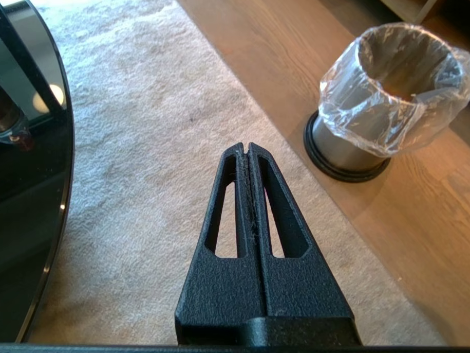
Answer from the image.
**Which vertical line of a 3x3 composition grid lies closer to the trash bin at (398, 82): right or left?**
Right

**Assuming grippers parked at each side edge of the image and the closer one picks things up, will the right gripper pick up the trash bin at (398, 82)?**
Yes

